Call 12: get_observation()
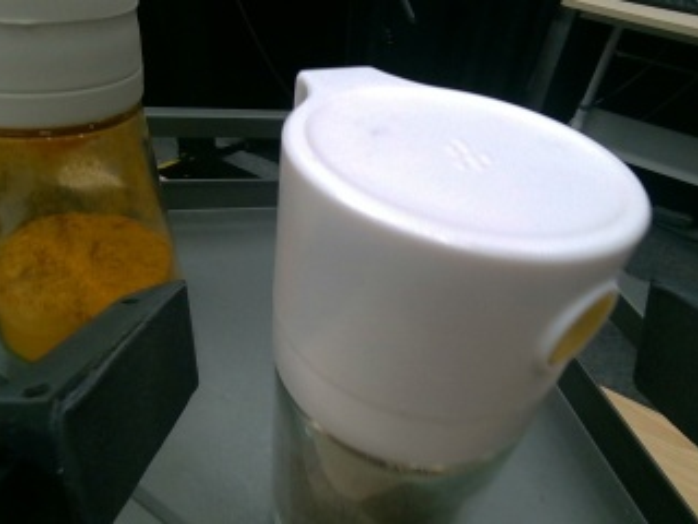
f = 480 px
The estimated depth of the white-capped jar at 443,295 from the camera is 7 cm.
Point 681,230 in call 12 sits 177 cm from the camera.
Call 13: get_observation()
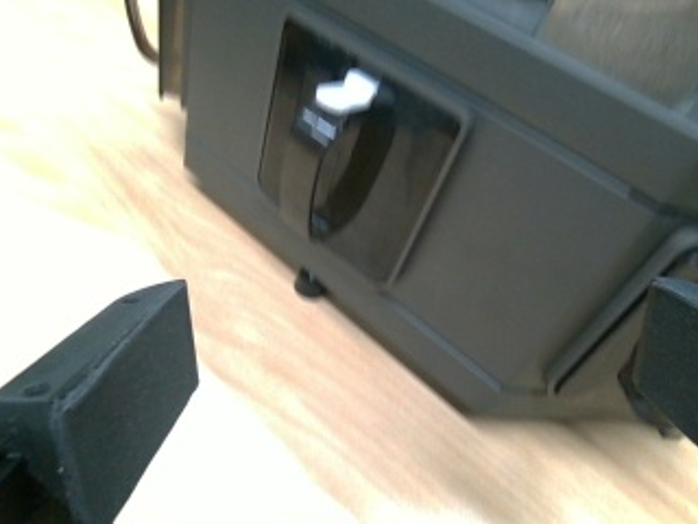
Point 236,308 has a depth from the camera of 20 cm.
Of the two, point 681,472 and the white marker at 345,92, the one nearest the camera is the white marker at 345,92.
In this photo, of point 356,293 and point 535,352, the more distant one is point 356,293.
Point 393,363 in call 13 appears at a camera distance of 20 cm.
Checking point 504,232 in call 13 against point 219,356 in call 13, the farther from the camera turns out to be point 219,356 in call 13.
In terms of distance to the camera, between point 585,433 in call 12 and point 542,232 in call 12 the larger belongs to point 585,433 in call 12.
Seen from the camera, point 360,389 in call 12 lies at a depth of 8 cm.
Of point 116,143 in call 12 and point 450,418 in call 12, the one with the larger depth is point 116,143 in call 12.
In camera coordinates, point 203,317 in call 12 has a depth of 23 cm.
